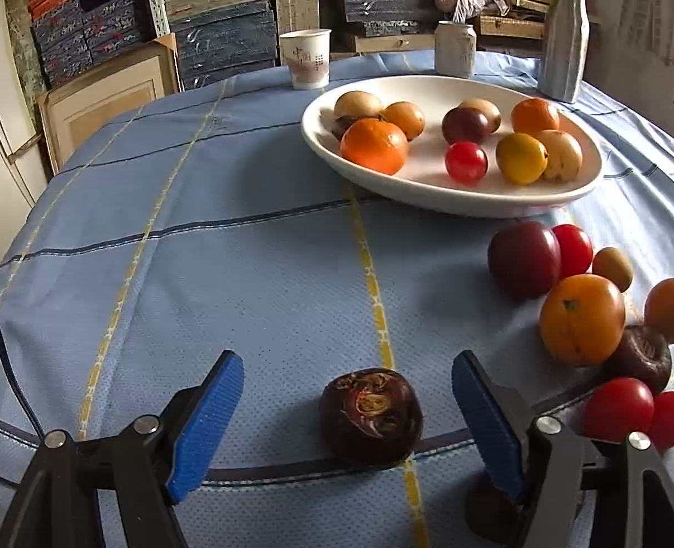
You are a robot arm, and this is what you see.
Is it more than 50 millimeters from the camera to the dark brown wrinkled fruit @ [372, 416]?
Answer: yes
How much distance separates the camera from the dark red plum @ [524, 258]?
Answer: about 147 millimeters
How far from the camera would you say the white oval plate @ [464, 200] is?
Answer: about 172 millimeters
